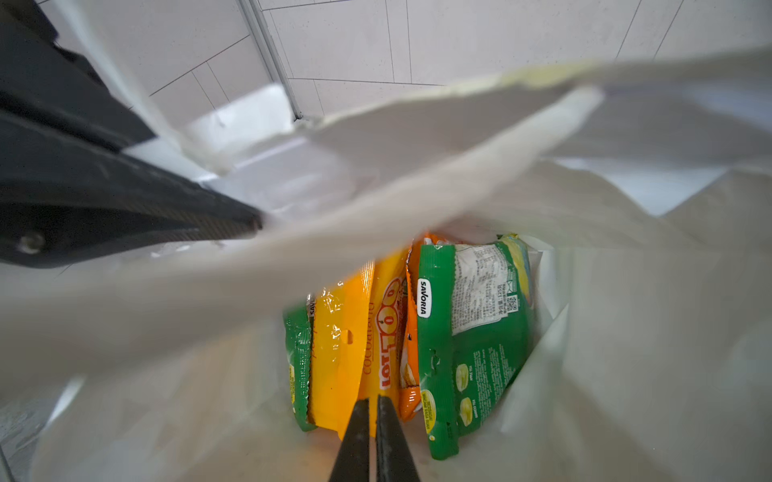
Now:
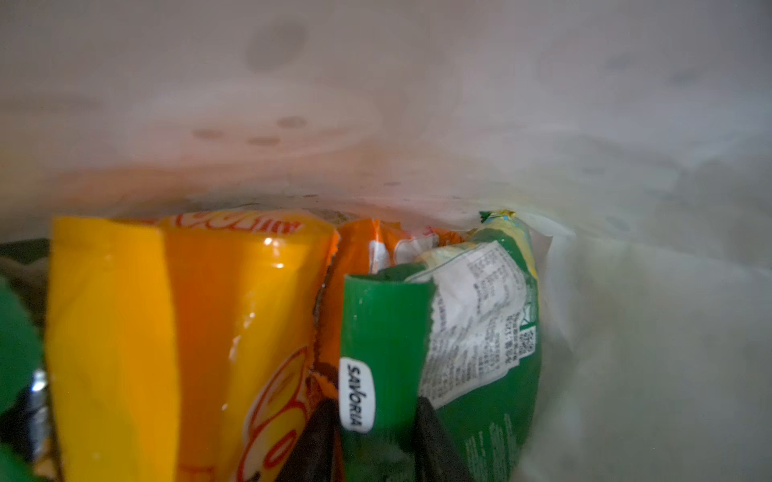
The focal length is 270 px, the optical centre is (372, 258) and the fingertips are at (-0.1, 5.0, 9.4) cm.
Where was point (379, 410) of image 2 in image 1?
[433, 307]
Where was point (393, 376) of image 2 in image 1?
[440, 290]
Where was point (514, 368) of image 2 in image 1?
[505, 317]
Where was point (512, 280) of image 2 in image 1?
[499, 263]
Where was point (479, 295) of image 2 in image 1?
[478, 265]
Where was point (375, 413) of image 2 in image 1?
[431, 308]
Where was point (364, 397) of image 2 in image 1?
[427, 297]
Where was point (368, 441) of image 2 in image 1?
[428, 322]
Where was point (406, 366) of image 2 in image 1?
[445, 285]
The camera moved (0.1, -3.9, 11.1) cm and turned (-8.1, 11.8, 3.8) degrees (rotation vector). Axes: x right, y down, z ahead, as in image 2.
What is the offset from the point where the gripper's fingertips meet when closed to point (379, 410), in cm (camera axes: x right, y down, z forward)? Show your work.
Same point in image 1: (433, 307)
Lens distortion: small
With the camera's turn undone = (433, 307) rotated by (8.1, -11.8, -3.8) degrees = (378, 265)
Disparity in y = 265 - 410 = -145 px
Pixels from centre = 265 - 258 = 7 px
Depth = (focal length * move down - pixels from centre * move ahead) / disparity = (270 * (-3.9) - 7 * 11.1) / (-145) = (-1053 - 77.7) / (-145) = -1130.7 / (-145) = 7.8 cm
Right of the camera ~ 0.2 cm
Down from the camera ~ 4.1 cm
From the fingertips = (right, down, depth) - fingertips = (0.2, 4.1, 7.8) - (-0.1, 5.0, 9.4) = (0.3, -0.9, -1.6) cm
Between the fingers? maybe
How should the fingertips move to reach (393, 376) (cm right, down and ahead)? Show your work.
Same point in image 1: (440, 290)
Lens distortion: small
With the camera's turn undone = (440, 290) rotated by (8.1, -11.8, -3.8) degrees = (383, 249)
Disparity in y = 249 - 376 = -127 px
Pixels from centre = 249 - 258 = -9 px
Depth = (focal length * move down - pixels from centre * move ahead) / disparity = (270 * (-3.9) - (-9) * 11.1) / (-127) = (-1053 - (-99.9)) / (-127) = -953.1 / (-127) = 7.5 cm
Right of the camera ~ 0.6 cm
Down from the camera ~ 3.0 cm
From the fingertips = (right, down, depth) - fingertips = (0.6, 3.0, 7.5) - (-0.1, 5.0, 9.4) = (0.7, -2.0, -1.9) cm
Between the fingers? no
